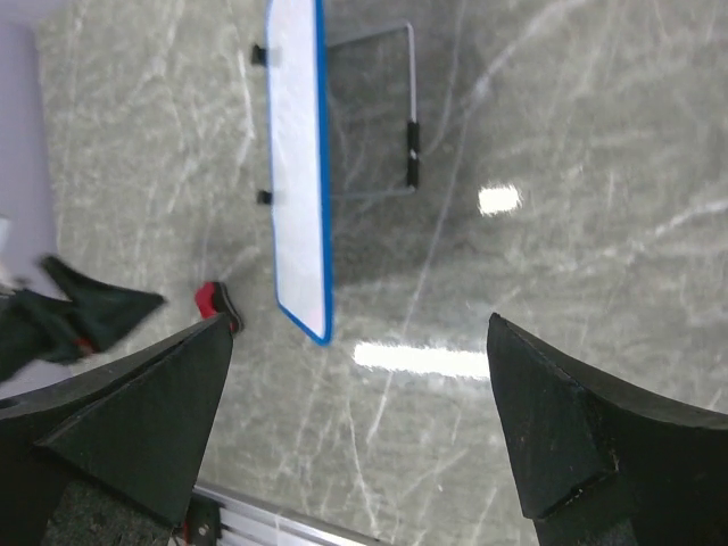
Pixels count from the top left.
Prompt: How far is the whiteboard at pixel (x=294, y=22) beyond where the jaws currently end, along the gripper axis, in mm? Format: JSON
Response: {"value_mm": 262}

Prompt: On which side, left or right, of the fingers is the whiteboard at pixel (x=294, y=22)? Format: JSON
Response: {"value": "left"}

